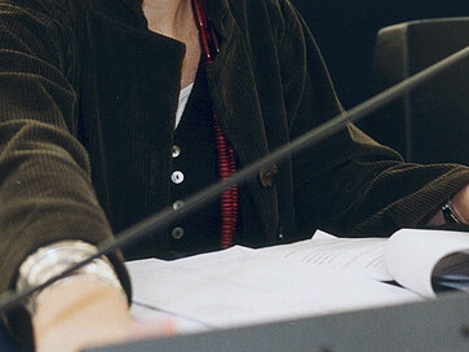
Please tell me the depth of the white booklet as seen from the camera.
a) 1.3 m b) 0.3 m c) 0.6 m
a
Q: distance between the silver bracelet located at (61, 263) and the red beaded necklace located at (218, 137)?
a) 0.7 m b) 0.3 m c) 0.4 m
c
